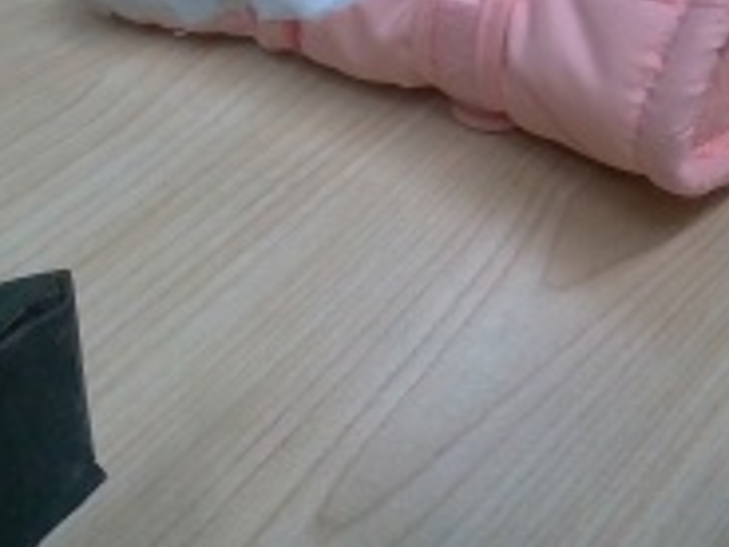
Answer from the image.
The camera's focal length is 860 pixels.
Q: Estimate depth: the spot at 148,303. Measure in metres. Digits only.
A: 0.168
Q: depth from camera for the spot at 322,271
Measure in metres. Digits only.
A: 0.167
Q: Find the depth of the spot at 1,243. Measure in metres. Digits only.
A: 0.185
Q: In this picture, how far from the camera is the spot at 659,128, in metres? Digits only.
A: 0.146
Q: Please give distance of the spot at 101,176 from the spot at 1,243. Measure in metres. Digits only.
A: 0.026
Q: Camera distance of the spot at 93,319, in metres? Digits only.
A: 0.166
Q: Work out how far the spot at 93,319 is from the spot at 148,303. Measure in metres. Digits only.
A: 0.011
